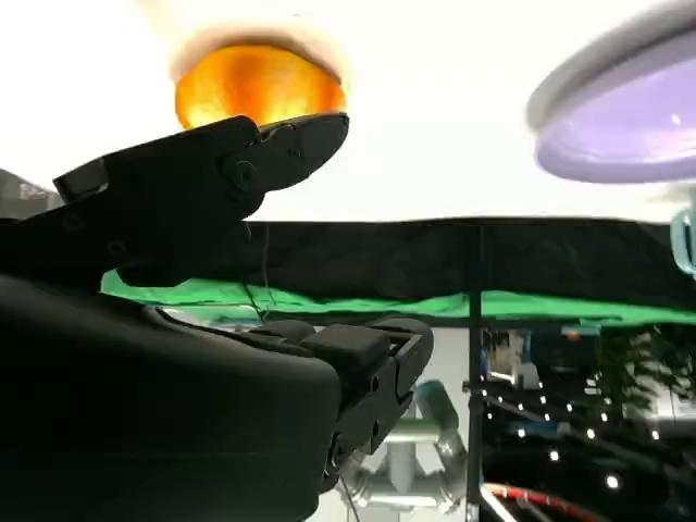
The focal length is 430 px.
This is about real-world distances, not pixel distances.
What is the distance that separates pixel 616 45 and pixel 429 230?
2.152 feet

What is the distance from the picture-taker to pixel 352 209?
53.9 centimetres

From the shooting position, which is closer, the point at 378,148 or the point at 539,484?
the point at 378,148

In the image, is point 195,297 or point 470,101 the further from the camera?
point 195,297

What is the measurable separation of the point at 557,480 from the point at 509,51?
5.26 m

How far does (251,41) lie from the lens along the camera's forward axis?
22.7cm

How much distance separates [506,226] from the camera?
86.9 cm

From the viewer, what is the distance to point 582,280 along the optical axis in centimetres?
88.2

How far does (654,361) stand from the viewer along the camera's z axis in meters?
3.69

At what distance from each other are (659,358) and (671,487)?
1.24 metres

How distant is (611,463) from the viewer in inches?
163.79

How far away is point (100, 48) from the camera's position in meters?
0.23

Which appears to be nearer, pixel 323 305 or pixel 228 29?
pixel 228 29

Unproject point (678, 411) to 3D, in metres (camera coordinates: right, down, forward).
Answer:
(2.864, 1.286, 3.669)

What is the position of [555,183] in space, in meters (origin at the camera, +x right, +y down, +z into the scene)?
(0.209, -0.082, 0.429)

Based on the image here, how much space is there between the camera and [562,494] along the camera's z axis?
434.9 centimetres

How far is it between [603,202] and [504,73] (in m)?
0.32
